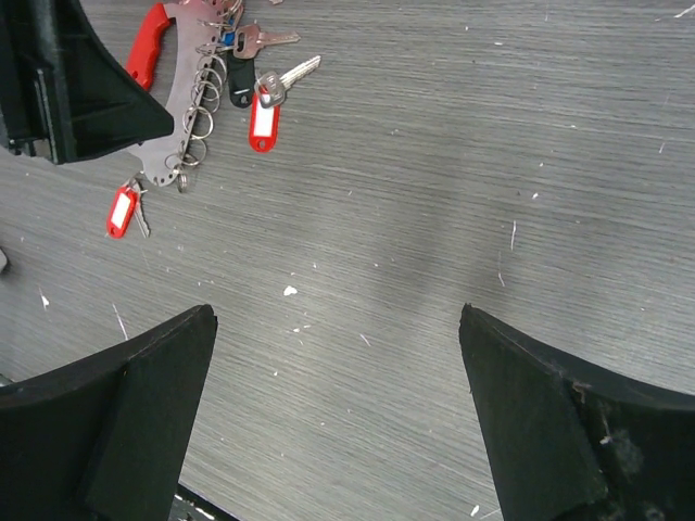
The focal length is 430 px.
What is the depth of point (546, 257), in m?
0.239
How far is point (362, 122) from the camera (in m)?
0.278
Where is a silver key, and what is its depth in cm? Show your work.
Position in the image: (272, 87)
Edges: (258, 96), (318, 66)
Apparent size = sqrt((318 - 258)^2 + (96 - 66)^2) = 67 px
True size ≈ 4.9 cm
Depth = focal length * true size / apparent size = 430 * 4.9 / 67 = 31.4 cm
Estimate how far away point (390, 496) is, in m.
0.283
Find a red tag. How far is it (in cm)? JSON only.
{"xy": [124, 205], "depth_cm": 36.2}
